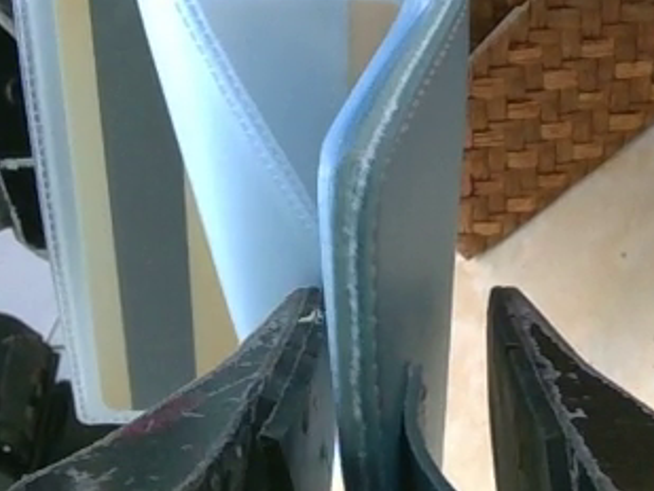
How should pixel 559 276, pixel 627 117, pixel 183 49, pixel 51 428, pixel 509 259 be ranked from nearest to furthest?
pixel 183 49 < pixel 627 117 < pixel 559 276 < pixel 509 259 < pixel 51 428

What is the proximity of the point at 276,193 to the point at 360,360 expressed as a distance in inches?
1.61

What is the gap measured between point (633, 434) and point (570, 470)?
1.2cm

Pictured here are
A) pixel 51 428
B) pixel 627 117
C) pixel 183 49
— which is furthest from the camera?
pixel 51 428

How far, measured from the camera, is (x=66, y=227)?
0.157 meters

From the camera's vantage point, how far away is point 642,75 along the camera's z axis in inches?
11.65

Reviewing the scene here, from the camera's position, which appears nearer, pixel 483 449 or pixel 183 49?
pixel 183 49

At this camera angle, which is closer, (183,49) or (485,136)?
(183,49)

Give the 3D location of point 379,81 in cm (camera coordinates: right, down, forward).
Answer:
(0.7, -2.1, 11.4)

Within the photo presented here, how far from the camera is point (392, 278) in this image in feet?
0.371

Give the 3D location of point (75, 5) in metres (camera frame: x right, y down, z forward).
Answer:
(-0.037, -0.036, 0.139)

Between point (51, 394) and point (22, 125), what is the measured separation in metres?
0.370

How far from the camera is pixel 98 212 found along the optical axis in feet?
0.511

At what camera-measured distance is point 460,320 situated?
0.379 meters

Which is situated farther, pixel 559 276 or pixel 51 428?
pixel 51 428

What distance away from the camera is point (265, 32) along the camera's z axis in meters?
0.134

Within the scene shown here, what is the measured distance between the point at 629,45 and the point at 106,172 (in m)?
0.196

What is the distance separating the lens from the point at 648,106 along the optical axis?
0.309 meters

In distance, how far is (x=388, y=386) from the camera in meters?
0.113

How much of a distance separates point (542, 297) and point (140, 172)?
22.4cm

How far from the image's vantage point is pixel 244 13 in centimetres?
13.4

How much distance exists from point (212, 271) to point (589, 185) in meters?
0.220

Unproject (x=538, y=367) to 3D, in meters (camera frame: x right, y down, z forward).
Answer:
(0.024, 0.014, 0.104)
